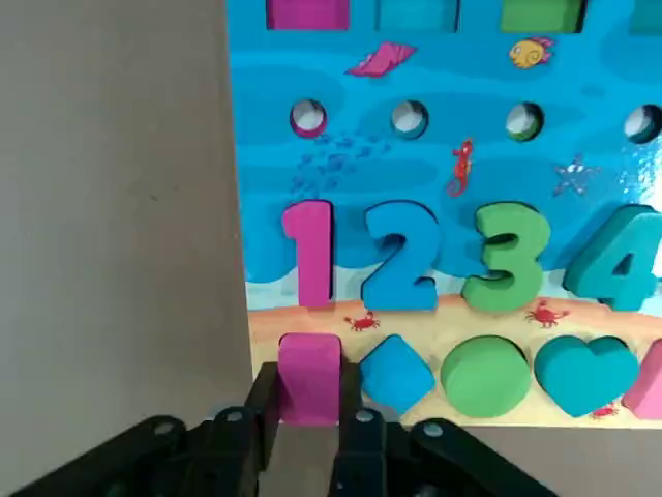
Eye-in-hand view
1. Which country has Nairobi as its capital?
Kenya
2. depth from camera for the green circle near x=487, y=371
Answer in cm.
15
3. depth from camera for the teal heart near x=584, y=373
Answer in cm.
15
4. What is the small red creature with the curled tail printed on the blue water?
It is a picture of a seahorse.
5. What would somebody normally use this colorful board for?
It is normally used to help young children learn numbers and shapes through play.
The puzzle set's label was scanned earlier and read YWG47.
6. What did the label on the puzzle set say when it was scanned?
YWG47
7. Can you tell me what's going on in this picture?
A black gripper is holding a pink rectangular piece at the edge of a colorful sea-themed puzzle board with number and shape pieces, on a plain gray-brown surface.
